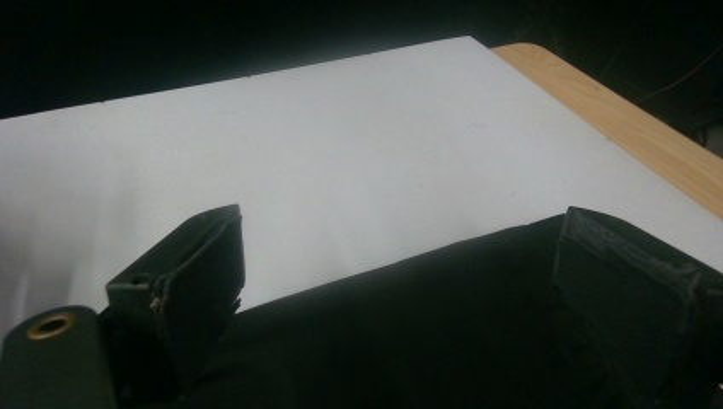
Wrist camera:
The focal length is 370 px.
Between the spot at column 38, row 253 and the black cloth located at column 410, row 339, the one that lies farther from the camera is the spot at column 38, row 253.
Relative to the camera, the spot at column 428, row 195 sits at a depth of 0.250 metres.
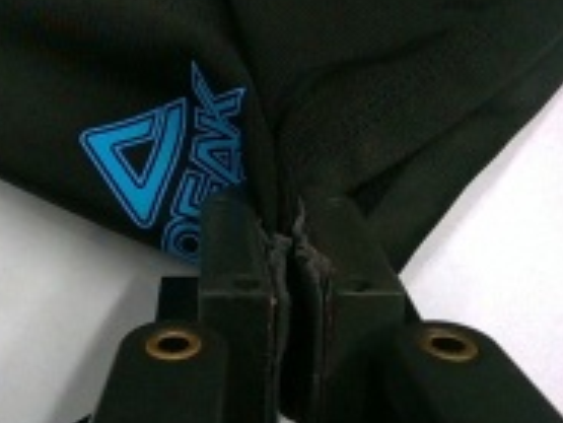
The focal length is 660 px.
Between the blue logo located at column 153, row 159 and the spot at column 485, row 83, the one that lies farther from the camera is the spot at column 485, row 83.
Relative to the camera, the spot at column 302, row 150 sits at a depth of 0.120 metres.
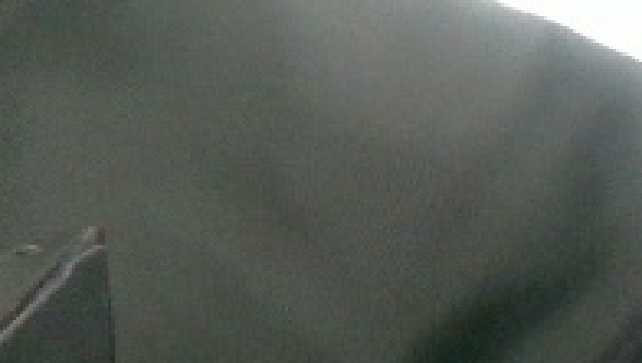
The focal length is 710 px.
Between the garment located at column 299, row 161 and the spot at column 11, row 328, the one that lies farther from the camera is the garment located at column 299, row 161.
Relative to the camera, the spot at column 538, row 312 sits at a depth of 0.123 metres.
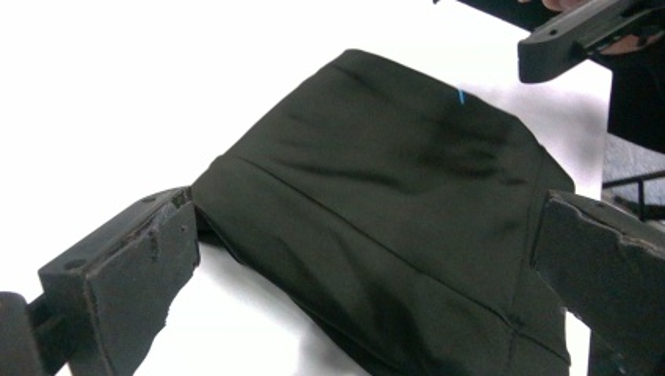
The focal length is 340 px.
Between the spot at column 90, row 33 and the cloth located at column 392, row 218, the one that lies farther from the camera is the spot at column 90, row 33.
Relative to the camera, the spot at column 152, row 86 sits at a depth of 0.232 metres.
